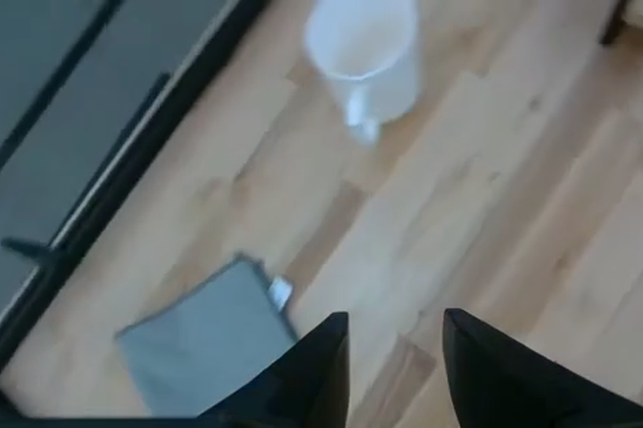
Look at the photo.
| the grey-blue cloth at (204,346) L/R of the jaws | Left. |
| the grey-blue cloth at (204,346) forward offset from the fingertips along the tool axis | 0.254 m. |
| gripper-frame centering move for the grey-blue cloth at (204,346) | 0.146 m left, 0.163 m down. |
